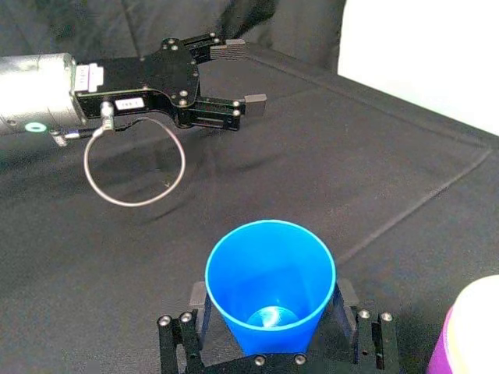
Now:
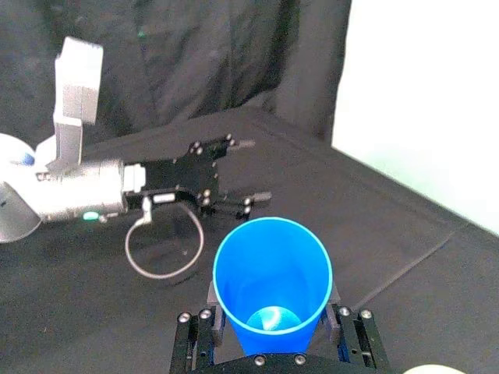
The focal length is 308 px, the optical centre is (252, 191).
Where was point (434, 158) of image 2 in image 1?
[453, 90]
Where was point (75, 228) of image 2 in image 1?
[40, 167]
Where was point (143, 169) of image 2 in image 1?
[101, 68]
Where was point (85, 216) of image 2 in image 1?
[28, 127]
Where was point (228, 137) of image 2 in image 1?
[211, 35]
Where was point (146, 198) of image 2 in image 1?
[105, 102]
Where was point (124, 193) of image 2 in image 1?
[75, 94]
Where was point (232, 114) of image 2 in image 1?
hidden
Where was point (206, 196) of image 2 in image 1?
[182, 96]
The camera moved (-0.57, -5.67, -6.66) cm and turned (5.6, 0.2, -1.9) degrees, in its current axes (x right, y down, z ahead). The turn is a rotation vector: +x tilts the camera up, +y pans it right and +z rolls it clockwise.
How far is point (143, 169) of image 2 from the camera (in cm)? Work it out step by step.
Same point in image 1: (101, 68)
Lens distortion: small
Corrected for the turn = (101, 68) rotated by (-5.6, -0.2, 1.9) degrees = (108, 97)
Parallax in y = 97 - 169 = -72 px
Pixels from centre = 97 - 191 = -94 px
Depth = (focal length * move down - pixels from centre * move ahead) / parallax = (308 * (-5.67) - (-94) * (-6.66)) / (-72) = (-1746.36 - 626.04) / (-72) = -2372.4 / (-72) = 33.0 cm
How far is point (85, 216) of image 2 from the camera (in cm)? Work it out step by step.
Same point in image 1: (28, 127)
Lens distortion: small
Corrected for the turn = (28, 127) rotated by (-5.6, -0.2, 1.9) degrees = (32, 150)
Parallax in y = 150 - 216 = -66 px
Pixels from centre = 150 - 191 = -41 px
Depth = (focal length * move down - pixels from centre * move ahead) / parallax = (308 * (-5.67) - (-41) * (-6.66)) / (-66) = (-1746.36 - 273.06) / (-66) = -2019.42 / (-66) = 30.6 cm
